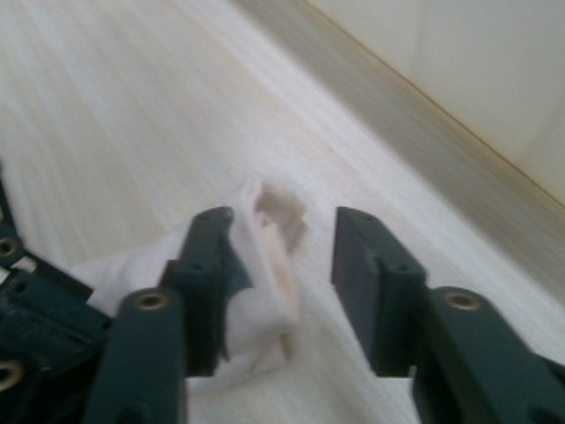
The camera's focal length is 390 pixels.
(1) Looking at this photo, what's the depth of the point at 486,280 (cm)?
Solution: That's 14.1 centimeters.
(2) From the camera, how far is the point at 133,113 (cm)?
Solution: Depth: 19.6 centimeters.
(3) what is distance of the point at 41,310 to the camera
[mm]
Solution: Maybe 102 millimeters.
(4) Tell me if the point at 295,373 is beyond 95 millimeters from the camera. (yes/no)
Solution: yes
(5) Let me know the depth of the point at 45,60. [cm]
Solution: The depth is 22.5 centimeters.
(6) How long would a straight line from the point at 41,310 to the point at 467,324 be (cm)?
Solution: It comes to 10.5 centimeters.
